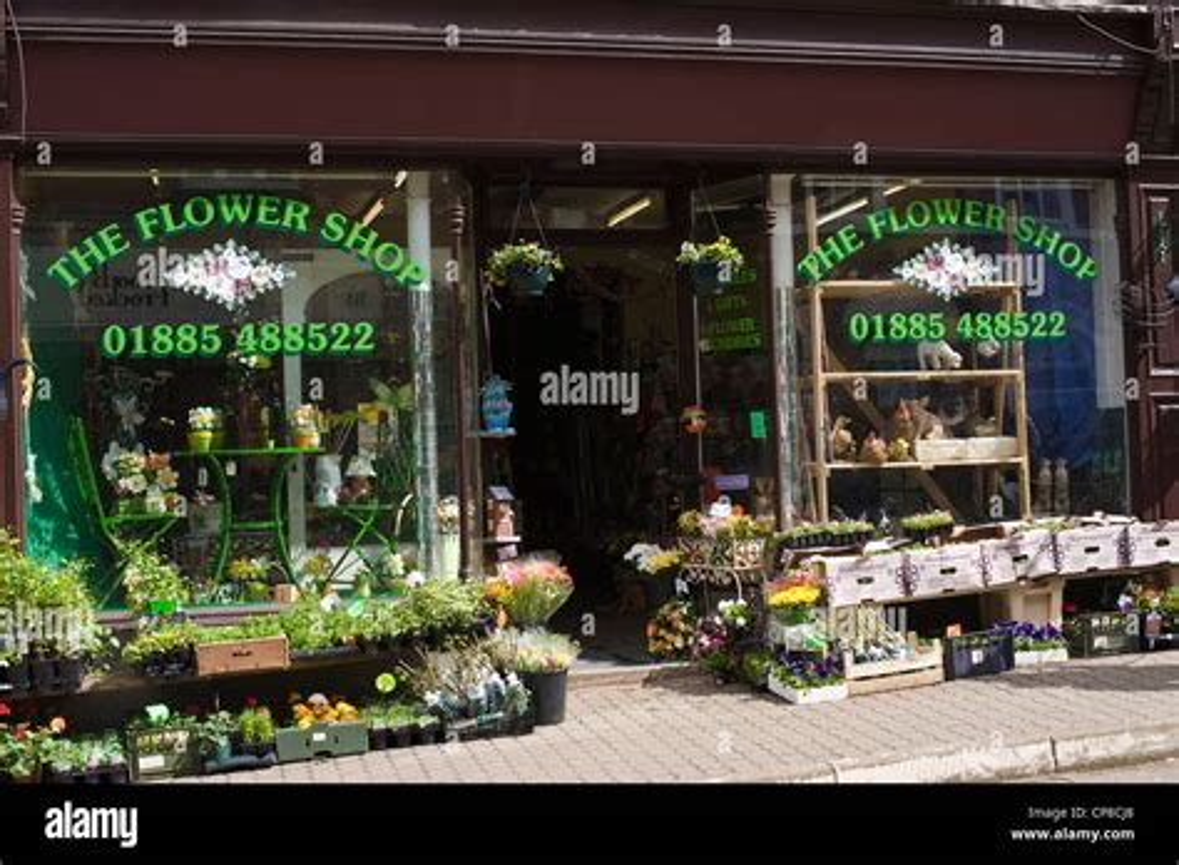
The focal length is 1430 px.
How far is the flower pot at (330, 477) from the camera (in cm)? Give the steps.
Opposite edges: (328, 454), (328, 507)
Actual size ≈ 36.8 cm
Size in the image = 507 - 454 = 53 px
Depth = focal length × actual size / size in the image = 1430 × 36.8 / 53 = 992.9 cm
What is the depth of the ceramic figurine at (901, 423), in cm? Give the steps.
Opposite edges: (904, 399), (903, 439)
Actual size ≈ 30.9 cm
Size in the image = √((904 - 903)² + (439 - 399)²) = 40 px
Depth = focal length × actual size / size in the image = 1430 × 30.9 / 40 = 1104.7 cm
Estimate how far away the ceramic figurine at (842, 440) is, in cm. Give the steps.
Opposite edges: (841, 415), (844, 461)
Actual size ≈ 35.3 cm
Size in the image = √((844 - 841)² + (461 - 415)²) = 46 px
Depth = focal length × actual size / size in the image = 1430 × 35.3 / 46 = 1097.4 cm
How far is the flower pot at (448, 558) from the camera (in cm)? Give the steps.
Opposite edges: (449, 532), (450, 579)
Actual size ≈ 32.4 cm
Size in the image = √((450 - 449)² + (579 - 532)²) = 47 px
Depth = focal length × actual size / size in the image = 1430 × 32.4 / 47 = 985.8 cm
